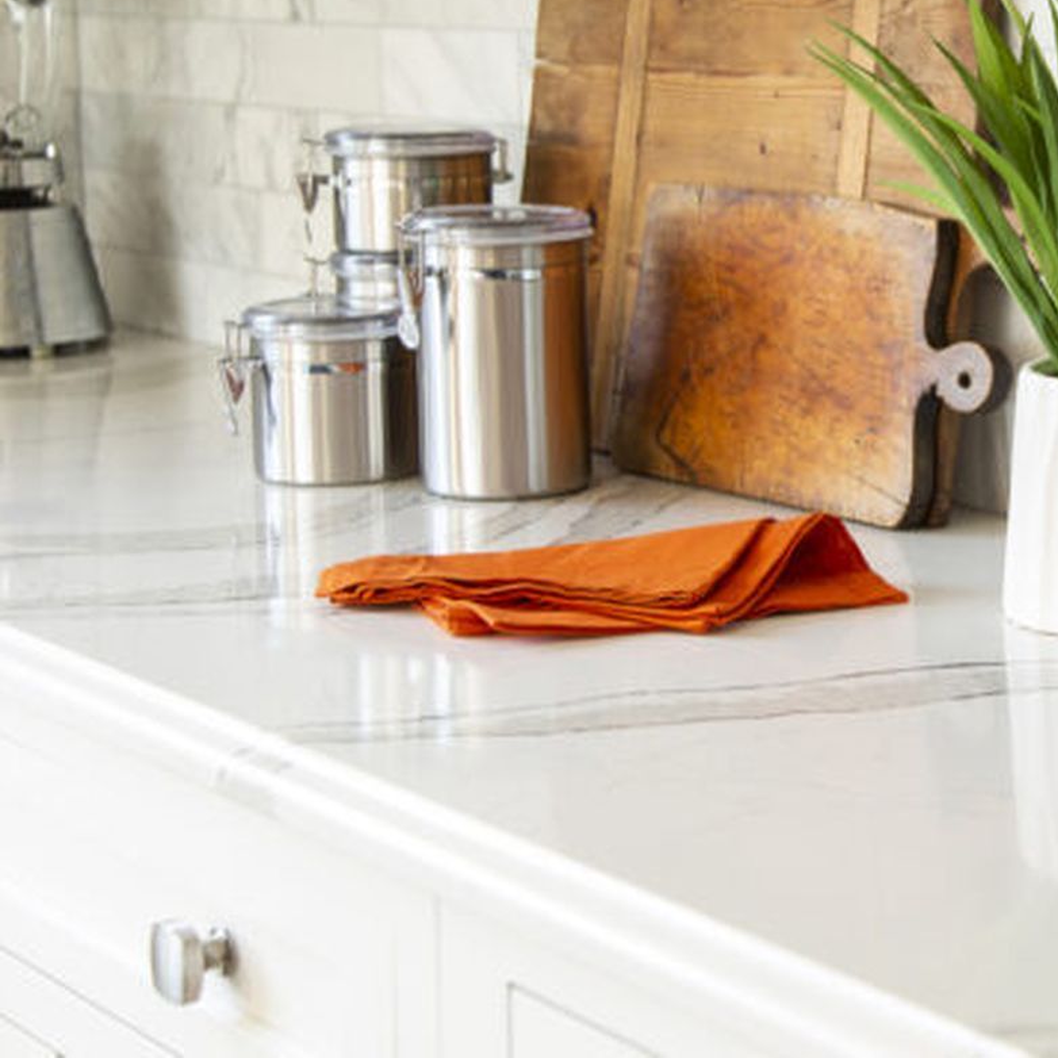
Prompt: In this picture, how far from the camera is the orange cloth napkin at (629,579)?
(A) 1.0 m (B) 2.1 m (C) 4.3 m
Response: (B)

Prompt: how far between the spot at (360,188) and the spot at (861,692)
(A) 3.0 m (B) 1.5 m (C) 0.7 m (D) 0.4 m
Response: (C)

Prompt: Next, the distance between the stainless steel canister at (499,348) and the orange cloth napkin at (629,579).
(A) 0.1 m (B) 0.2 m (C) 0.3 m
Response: (C)

